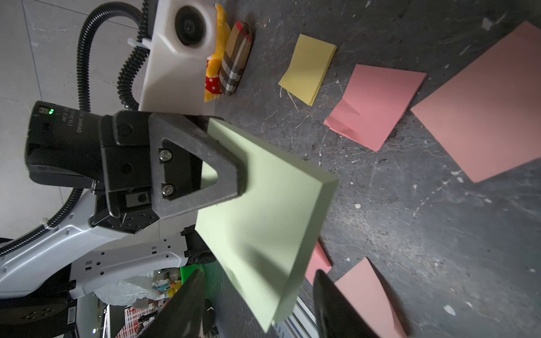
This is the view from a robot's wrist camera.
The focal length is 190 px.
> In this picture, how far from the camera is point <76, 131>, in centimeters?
~15.8 centimeters
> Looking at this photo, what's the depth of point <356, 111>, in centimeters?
~23.1 centimeters
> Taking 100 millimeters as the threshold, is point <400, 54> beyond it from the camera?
yep
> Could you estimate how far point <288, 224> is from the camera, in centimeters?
~7.9 centimeters
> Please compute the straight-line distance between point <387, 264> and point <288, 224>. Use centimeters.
~20.9 centimeters
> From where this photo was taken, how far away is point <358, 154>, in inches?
~9.3 inches
